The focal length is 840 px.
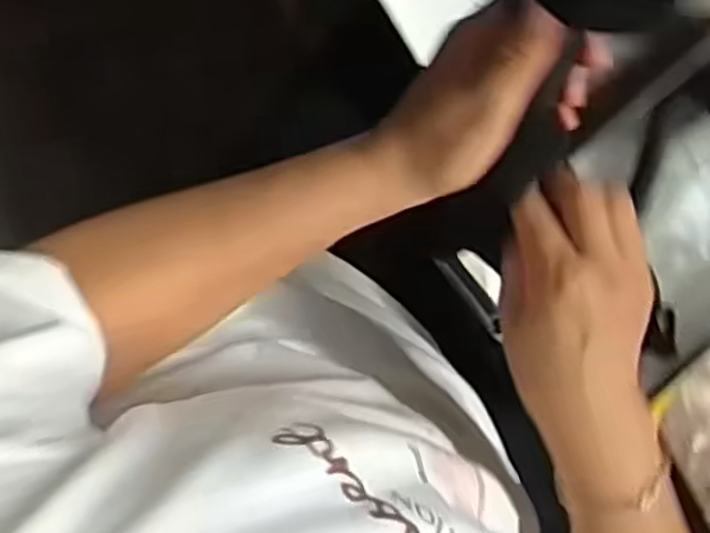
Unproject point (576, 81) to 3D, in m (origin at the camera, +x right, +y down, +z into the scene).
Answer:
(0.110, -0.091, 0.404)

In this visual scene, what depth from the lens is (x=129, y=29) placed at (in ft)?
3.012

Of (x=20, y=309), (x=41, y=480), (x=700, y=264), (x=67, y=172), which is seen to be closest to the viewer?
(x=41, y=480)

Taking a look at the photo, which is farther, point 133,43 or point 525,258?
point 133,43

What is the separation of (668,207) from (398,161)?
0.293 meters

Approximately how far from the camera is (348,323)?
0.528 metres

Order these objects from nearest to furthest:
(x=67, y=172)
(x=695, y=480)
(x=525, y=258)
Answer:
(x=525, y=258), (x=695, y=480), (x=67, y=172)

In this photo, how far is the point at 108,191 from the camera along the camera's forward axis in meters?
0.985

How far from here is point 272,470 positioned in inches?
11.70

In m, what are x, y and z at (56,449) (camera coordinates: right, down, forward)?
(-0.091, 0.055, 0.269)

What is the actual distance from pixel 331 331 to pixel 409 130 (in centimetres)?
18.3

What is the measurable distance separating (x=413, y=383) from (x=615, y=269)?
16.4 centimetres

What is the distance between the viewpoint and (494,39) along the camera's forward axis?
340mm

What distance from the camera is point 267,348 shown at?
483 millimetres

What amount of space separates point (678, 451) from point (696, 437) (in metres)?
0.019

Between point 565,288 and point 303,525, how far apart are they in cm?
16.5

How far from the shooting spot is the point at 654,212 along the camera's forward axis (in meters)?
0.593

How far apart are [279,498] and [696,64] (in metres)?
0.402

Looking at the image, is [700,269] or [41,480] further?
[700,269]

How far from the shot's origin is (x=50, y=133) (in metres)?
0.980

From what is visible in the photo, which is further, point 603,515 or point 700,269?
point 700,269

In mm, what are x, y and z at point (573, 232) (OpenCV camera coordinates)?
(104, -16, 391)

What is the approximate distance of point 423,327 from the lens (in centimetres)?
59.2
